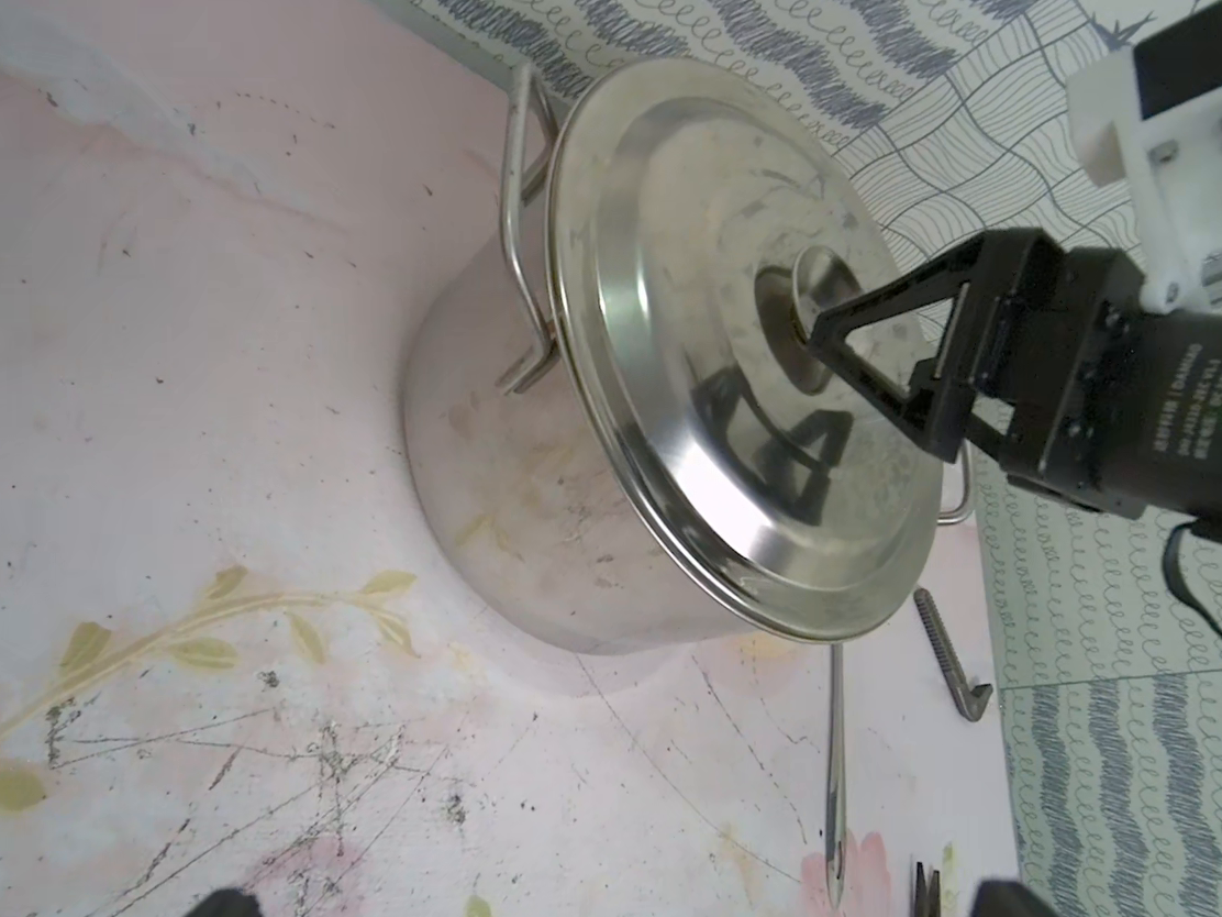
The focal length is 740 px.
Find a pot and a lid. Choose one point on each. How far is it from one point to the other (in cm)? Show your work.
Pot: pixel (663, 486), depth ≈ 27.8 cm
Lid: pixel (779, 486), depth ≈ 30.4 cm
Gap in the image plane ≈ 5.0 cm
Depth gap = 30.4 − 27.8 = 2.6 cm
Distance = √(gap in the image plane² + depth gap²) = √(5.0² + 2.6²) = 5.6 cm
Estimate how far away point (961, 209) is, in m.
0.657
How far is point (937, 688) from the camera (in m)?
0.669
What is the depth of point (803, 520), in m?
0.310
